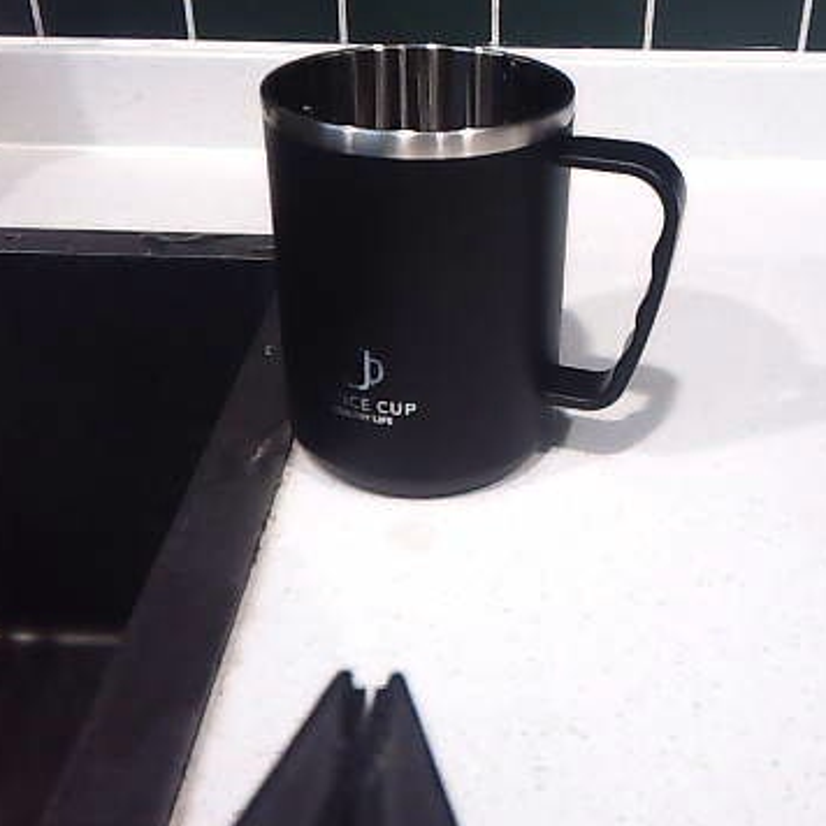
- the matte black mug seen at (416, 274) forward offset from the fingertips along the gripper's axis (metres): 0.165
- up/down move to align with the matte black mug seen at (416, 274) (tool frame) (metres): down 0.049
